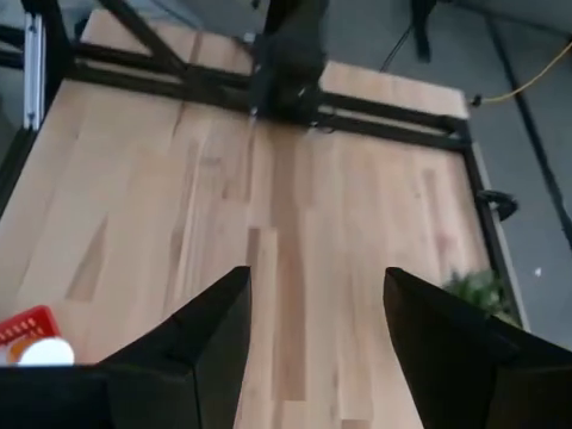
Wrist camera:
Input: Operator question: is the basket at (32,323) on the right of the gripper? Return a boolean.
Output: False
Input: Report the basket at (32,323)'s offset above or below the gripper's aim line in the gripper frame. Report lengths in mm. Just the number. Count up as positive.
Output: -193
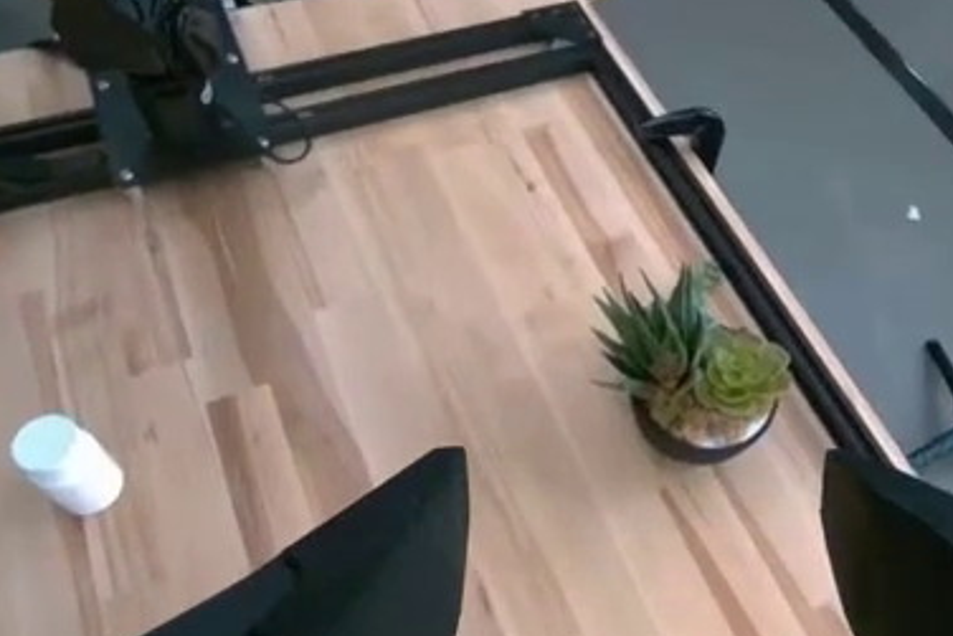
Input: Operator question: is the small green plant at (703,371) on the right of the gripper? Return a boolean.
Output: True
